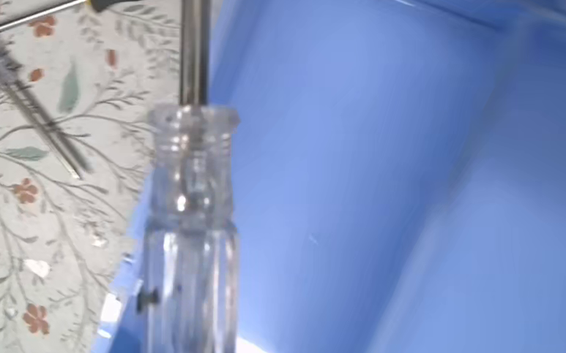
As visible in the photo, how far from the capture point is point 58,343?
0.293 metres

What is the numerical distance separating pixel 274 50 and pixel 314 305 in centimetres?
12.9

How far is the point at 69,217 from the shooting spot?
28.1 centimetres

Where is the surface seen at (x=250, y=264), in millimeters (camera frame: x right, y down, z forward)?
(-21, 44, 278)

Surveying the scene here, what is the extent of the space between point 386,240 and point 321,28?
0.356ft

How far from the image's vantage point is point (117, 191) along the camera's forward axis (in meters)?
0.278

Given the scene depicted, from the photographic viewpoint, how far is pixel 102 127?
0.894 ft

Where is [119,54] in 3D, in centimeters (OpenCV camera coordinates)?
(-9.5, -6.6, 26.6)

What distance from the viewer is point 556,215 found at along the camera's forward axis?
0.865 feet

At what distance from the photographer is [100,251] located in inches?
11.15

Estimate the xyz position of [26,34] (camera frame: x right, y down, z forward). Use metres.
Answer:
(-0.154, -0.079, 0.265)

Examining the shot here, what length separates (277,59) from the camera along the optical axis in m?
0.261

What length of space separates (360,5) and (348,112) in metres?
0.052

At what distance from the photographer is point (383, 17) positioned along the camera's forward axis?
0.258m

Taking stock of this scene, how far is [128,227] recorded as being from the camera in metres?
0.276
